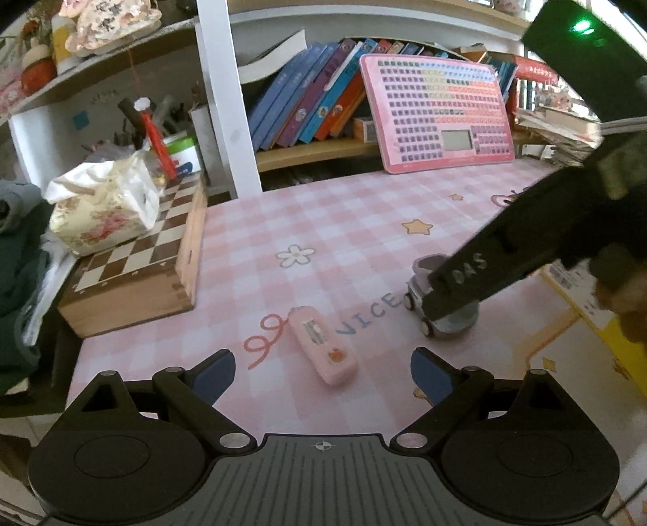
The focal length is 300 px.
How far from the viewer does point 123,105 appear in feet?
1.253

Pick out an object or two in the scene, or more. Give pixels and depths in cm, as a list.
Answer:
- pink case (324, 344): 19.7 cm

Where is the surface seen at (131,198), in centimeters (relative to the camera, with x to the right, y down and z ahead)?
(-19.3, -8.1, 24.9)

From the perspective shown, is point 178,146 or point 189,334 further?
point 178,146

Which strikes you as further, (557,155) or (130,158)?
(557,155)

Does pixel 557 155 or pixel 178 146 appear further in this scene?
pixel 557 155

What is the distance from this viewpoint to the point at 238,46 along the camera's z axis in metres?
0.502

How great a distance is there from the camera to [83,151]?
0.489m

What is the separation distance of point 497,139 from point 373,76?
28.3 centimetres

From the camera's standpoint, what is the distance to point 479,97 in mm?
463

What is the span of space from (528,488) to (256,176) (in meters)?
0.470

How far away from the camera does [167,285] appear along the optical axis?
0.239 m

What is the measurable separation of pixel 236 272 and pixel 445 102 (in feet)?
1.523

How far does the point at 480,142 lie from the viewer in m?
0.484

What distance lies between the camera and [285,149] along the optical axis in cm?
49.6

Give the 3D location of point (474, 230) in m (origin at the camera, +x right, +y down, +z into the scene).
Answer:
(0.174, -0.057, 0.320)

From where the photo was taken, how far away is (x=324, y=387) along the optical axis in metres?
0.193

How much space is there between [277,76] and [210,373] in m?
0.494
